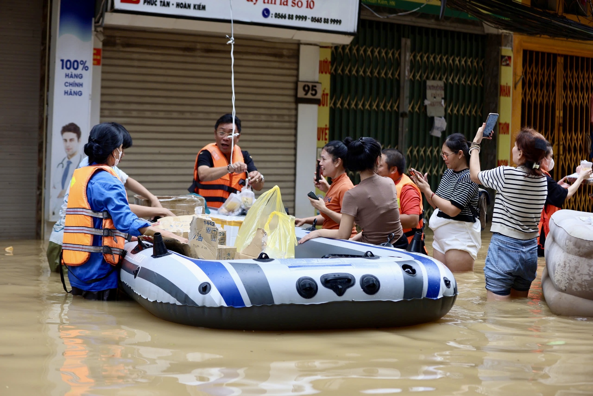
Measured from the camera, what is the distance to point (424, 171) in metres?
10.9

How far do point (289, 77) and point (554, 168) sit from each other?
5.70m

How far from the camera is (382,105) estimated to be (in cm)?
1038

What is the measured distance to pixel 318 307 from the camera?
152 inches

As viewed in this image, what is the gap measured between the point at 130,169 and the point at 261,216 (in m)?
4.48

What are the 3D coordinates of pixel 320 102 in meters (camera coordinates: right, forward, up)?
(0.36, 9.74, 1.41)

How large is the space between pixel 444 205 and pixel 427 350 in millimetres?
2248

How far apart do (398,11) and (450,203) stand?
5.29m

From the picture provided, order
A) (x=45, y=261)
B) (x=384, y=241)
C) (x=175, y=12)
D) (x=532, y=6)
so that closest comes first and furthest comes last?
1. (x=384, y=241)
2. (x=45, y=261)
3. (x=175, y=12)
4. (x=532, y=6)

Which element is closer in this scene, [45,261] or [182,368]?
[182,368]

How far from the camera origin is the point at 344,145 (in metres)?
5.36

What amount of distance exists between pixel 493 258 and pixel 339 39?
474 cm

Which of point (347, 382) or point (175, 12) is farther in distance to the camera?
point (175, 12)

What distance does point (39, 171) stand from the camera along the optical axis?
837 cm

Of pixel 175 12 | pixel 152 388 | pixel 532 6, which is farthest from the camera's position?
pixel 532 6

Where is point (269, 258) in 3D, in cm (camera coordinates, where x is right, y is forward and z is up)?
(-17, 406, -38)

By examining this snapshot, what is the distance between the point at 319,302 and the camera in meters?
3.84

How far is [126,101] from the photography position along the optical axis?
8.58 meters

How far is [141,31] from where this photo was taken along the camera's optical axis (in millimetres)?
8531

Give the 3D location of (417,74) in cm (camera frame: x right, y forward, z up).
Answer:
(196, 1060, 200)

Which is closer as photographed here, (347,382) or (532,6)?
(347,382)

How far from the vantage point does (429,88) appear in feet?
35.1

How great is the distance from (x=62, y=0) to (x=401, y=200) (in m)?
4.89
